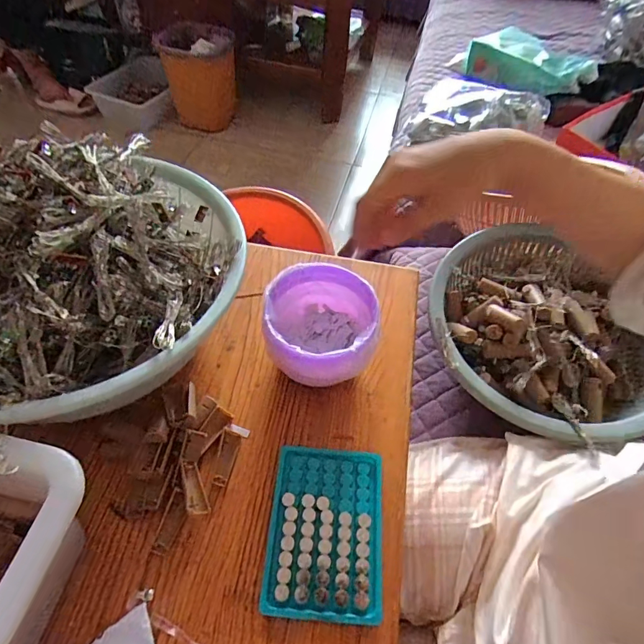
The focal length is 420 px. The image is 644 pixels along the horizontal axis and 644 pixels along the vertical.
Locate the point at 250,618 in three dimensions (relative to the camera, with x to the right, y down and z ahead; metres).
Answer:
(-0.056, 0.232, 0.330)

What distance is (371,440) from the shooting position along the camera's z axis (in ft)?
1.353

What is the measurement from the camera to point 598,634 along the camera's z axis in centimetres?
28.1

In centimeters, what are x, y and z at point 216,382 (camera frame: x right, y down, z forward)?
(-11.2, 6.4, 44.7)

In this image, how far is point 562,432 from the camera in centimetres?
41.6

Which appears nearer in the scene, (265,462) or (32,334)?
(32,334)

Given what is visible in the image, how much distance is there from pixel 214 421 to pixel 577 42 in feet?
4.554

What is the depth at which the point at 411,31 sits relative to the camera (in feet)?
6.538

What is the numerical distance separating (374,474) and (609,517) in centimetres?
18.2

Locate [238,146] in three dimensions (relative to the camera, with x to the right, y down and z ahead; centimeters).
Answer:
(-31.5, -66.0, 158.5)

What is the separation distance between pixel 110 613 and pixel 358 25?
210.4 cm

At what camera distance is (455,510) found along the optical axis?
39.1cm

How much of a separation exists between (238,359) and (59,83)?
5.772 ft

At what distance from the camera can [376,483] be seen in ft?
1.274

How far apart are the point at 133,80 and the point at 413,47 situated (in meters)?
1.294

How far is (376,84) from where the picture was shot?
6.690 ft

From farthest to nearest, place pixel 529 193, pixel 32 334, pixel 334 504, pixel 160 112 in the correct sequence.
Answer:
1. pixel 160 112
2. pixel 334 504
3. pixel 529 193
4. pixel 32 334

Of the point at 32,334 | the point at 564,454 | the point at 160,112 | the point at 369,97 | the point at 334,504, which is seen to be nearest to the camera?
the point at 32,334

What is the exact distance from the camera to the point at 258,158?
1566 mm

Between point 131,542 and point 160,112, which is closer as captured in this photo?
point 131,542

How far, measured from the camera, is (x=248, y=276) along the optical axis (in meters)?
0.557

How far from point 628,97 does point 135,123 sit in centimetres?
155.6

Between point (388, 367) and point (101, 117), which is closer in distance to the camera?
point (388, 367)
